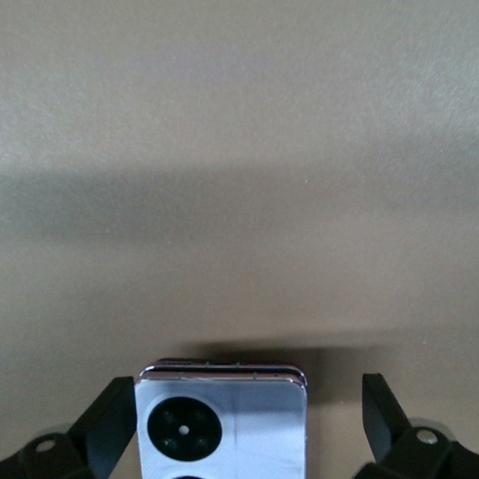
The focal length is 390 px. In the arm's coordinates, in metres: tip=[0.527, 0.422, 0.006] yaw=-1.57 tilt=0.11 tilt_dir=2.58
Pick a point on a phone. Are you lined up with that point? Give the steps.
Phone: at (216, 419)
Going straight down, the gripper lands at: (249, 381)
Gap right in the picture ≈ -0.012 m
Gap up in the picture ≈ -0.010 m
Picture right, in the arm's axes = (cos(yaw), sin(yaw)) = (cos(-1.57), sin(-1.57)) = (0.001, -1.000)
Picture up, in the arm's axes = (-sin(yaw), cos(yaw)) = (1.000, 0.001)
Move = gap right · picture right + gap up · picture up = -0.012 · (0.001, -1.000) + (-0.010) · (1.000, 0.001) = (-0.010, 0.012) m
Target = tip + move = (0.527, 0.422) + (-0.010, 0.012) = (0.517, 0.434) m
Length of the move = √((-0.010)² + 0.012²) = 0.016 m
Lined up (within 0.02 m)? 0.016 < 0.02, so yes
